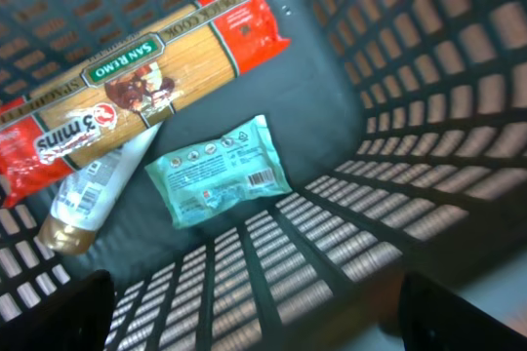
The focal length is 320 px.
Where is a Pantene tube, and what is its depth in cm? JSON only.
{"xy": [91, 188], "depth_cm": 30.0}
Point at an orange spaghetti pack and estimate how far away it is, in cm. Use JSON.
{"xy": [39, 137], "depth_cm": 27.0}
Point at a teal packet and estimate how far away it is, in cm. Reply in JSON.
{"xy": [222, 172], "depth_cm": 32.9}
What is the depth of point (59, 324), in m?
0.071
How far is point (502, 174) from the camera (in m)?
0.160
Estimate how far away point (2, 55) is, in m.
0.268
